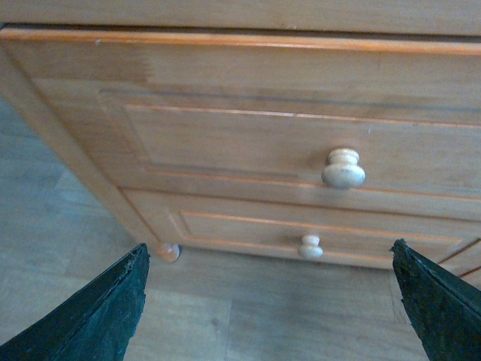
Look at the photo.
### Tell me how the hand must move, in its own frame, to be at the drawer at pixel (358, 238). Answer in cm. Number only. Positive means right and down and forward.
(+10.8, +12.6, +15.5)

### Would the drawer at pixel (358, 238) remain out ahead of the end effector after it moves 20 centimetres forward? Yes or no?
no

